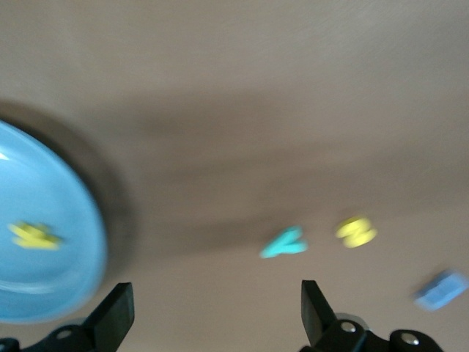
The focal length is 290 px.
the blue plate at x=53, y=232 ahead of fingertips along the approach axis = 8 cm.
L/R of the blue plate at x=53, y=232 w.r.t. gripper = Left.
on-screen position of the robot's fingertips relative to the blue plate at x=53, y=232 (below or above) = Below.
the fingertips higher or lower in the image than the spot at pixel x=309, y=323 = Higher.
